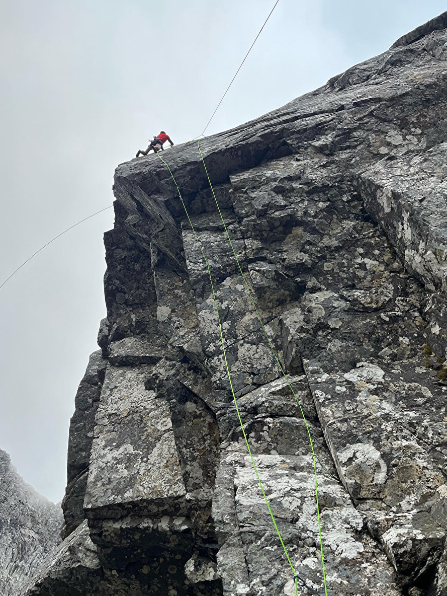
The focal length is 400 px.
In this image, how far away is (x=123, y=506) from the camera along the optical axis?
597 cm

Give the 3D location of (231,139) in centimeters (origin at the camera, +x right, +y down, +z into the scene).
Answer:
(16, -339, 870)

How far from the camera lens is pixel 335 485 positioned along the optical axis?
12.6 ft

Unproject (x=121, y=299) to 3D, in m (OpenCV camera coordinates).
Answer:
(-2.47, 0.05, 9.63)

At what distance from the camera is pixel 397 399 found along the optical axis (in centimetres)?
423

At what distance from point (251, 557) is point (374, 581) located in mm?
952

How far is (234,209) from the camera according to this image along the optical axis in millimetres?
7914

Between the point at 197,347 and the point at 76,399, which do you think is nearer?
the point at 197,347

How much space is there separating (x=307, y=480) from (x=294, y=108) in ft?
25.9

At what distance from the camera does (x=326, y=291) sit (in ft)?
19.1

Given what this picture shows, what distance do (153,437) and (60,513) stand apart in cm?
1499

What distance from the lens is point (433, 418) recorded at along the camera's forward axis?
3.94 meters

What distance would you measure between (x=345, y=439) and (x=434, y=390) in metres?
1.13

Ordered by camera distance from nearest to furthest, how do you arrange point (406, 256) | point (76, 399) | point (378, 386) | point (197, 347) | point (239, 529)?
point (239, 529) < point (378, 386) < point (406, 256) < point (197, 347) < point (76, 399)

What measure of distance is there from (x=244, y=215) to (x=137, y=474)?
477 centimetres

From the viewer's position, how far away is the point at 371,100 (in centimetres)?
784

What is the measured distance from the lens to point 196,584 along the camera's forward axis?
17.3 ft

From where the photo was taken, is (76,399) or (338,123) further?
(76,399)

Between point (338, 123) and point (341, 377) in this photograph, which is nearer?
point (341, 377)

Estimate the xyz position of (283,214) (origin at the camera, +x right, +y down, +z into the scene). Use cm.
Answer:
(102, -141, 686)

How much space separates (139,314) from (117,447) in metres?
3.33

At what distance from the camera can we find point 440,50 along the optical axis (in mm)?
8363

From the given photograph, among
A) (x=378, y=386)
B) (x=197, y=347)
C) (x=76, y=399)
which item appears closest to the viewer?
(x=378, y=386)
